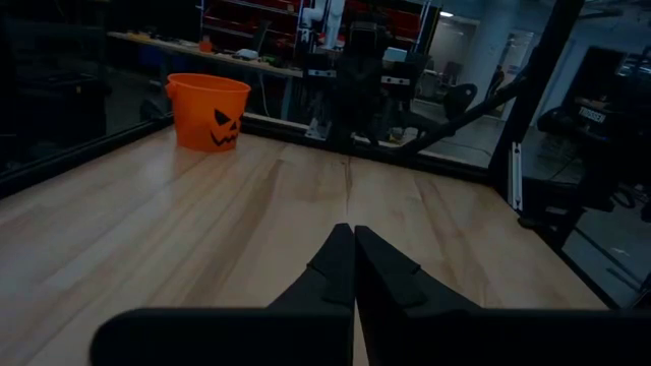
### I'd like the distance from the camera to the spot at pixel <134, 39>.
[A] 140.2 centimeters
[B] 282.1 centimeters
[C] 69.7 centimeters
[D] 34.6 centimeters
[B] 282.1 centimeters

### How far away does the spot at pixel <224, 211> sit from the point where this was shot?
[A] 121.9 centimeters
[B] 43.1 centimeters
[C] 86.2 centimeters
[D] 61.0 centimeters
[B] 43.1 centimeters

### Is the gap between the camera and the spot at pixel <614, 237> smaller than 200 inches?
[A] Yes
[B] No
[A] Yes

